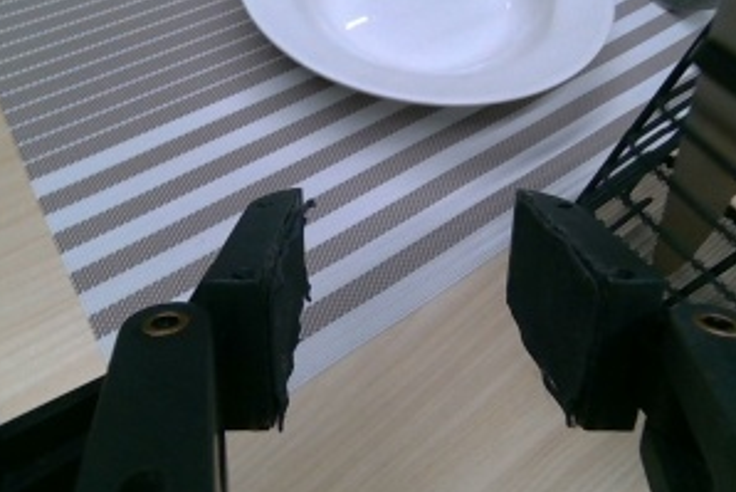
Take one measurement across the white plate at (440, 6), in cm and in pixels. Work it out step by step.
Real size ≈ 19.5 cm
Opposite edges: (248, 8), (611, 8)
Size in the image = 611 − 248 = 363 px
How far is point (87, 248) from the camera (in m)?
0.231
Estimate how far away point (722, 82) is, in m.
0.129
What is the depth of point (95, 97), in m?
0.277
